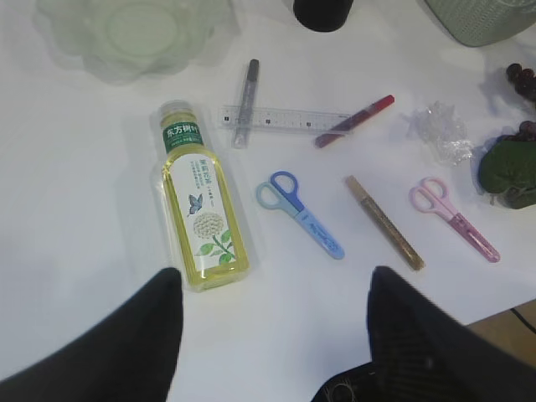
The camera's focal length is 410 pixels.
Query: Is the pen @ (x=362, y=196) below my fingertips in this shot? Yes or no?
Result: No.
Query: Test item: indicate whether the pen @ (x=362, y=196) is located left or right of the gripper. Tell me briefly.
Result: Right for the pen @ (x=362, y=196).
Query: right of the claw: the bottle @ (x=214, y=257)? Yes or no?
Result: no
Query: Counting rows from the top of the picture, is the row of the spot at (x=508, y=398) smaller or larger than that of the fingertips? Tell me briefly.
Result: The row number is larger for the spot at (x=508, y=398).
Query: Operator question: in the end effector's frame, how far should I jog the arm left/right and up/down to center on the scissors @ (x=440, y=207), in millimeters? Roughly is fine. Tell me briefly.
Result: Shift 199 millimetres right and 126 millimetres down.
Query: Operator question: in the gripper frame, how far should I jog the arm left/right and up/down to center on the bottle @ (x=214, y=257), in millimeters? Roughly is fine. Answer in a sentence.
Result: It's 52 millimetres left and 122 millimetres down in the gripper's frame.
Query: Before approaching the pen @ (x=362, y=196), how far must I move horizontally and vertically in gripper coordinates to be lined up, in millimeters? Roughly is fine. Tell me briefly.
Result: It's 104 millimetres right and 108 millimetres down.
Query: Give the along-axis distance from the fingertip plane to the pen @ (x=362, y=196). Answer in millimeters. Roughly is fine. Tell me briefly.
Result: About 341 millimetres.
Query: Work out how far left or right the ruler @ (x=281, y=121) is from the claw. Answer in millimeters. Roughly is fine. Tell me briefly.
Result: 12 millimetres right, roughly.
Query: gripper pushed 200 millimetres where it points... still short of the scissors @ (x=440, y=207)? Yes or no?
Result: yes
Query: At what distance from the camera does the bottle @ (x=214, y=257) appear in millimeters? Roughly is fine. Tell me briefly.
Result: The depth is 376 millimetres.
